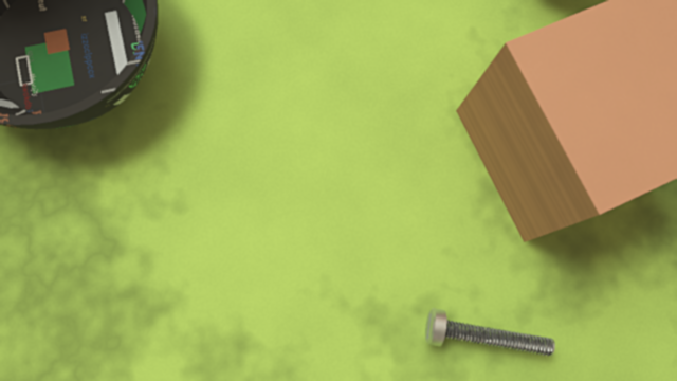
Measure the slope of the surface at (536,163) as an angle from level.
90°
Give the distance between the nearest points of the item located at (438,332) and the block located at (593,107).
29 millimetres
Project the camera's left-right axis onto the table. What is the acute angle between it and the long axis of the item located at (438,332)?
10°
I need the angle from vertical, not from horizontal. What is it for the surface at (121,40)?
90°
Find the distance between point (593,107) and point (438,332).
79 millimetres
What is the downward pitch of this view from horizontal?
77°
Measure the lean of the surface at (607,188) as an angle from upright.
90°
